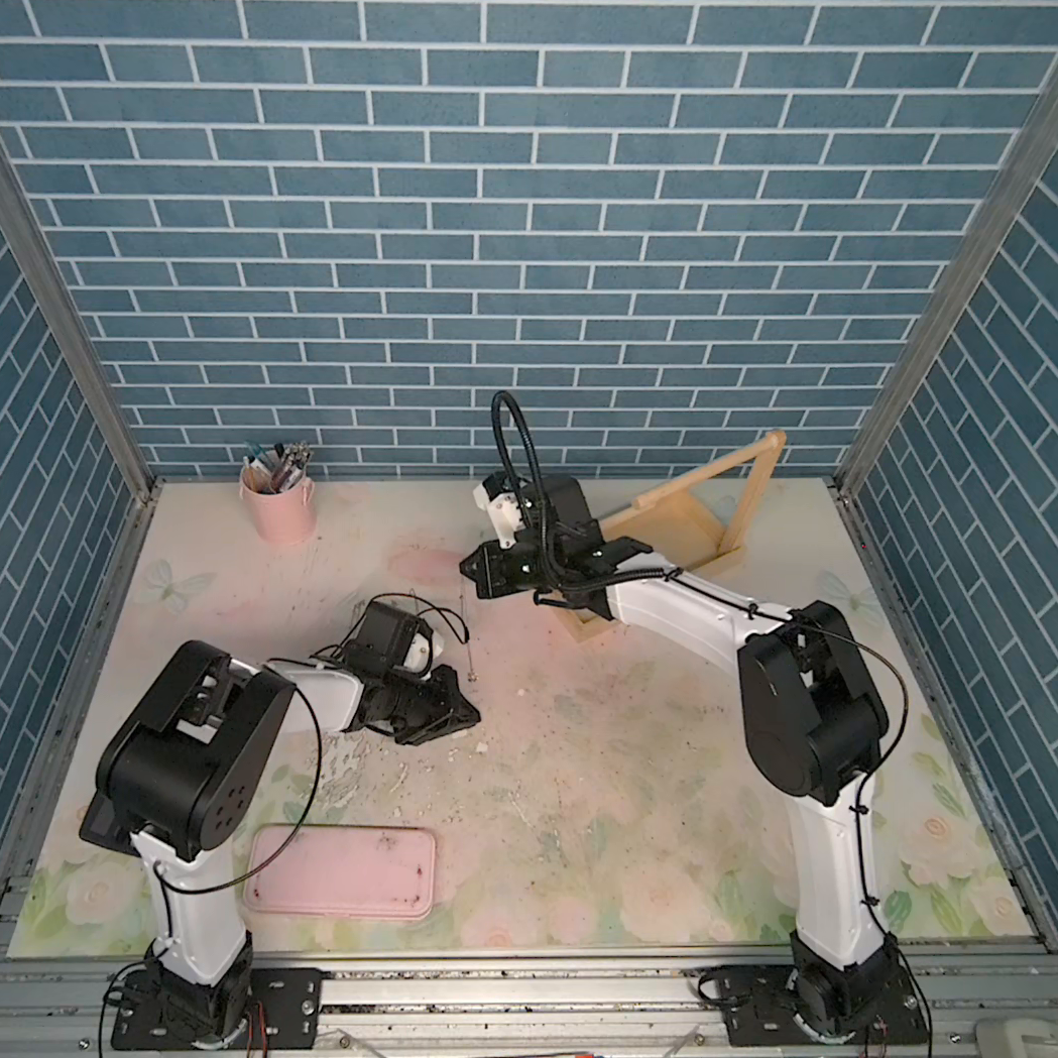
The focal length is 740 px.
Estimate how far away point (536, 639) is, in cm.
104.6
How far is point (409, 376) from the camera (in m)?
1.113
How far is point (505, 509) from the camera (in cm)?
89.4
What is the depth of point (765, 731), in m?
0.568
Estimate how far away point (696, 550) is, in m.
1.147
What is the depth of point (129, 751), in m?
0.513
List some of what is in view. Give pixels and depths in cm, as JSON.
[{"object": "pens in cup", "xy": [282, 466], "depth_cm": 102.0}]
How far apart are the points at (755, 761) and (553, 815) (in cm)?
34.2
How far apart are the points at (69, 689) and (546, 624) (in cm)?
67.9
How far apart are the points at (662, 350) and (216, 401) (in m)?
0.679
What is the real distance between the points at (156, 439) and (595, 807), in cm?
87.7
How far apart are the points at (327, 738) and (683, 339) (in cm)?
73.3
